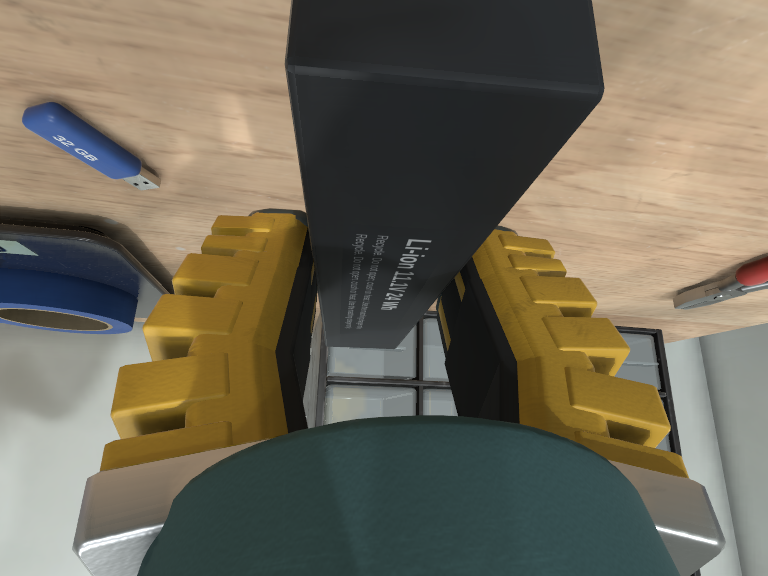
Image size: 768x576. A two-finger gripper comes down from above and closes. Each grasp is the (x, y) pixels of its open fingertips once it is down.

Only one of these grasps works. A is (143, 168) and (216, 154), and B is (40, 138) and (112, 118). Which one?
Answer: B

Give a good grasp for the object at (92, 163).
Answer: [[80, 168], [128, 118]]

